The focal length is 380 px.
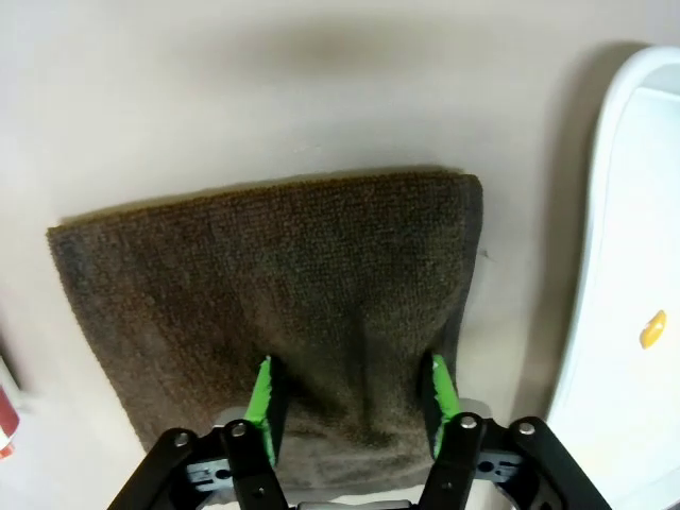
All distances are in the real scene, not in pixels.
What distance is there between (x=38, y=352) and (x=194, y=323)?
105mm

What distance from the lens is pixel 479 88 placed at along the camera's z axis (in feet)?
0.382

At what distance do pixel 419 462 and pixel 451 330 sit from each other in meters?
0.074

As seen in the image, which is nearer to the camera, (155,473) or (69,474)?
(155,473)

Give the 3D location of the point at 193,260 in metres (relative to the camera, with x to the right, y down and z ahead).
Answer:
(-0.052, -0.001, 0.131)

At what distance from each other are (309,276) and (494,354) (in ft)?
0.295

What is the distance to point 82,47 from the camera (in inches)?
4.08

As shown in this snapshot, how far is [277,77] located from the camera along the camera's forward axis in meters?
0.114

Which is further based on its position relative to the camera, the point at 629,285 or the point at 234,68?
the point at 629,285

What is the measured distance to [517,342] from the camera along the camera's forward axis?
6.15 inches

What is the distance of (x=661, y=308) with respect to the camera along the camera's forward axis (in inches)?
5.98

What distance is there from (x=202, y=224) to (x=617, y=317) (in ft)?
0.609

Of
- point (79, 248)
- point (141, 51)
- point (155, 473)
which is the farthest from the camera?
point (79, 248)

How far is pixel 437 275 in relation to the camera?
131 mm

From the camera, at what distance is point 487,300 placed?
0.483 feet

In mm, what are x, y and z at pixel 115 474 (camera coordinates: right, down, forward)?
(-144, 135, 193)

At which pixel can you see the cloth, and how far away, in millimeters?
(267,267), 130 millimeters

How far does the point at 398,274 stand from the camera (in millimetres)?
130
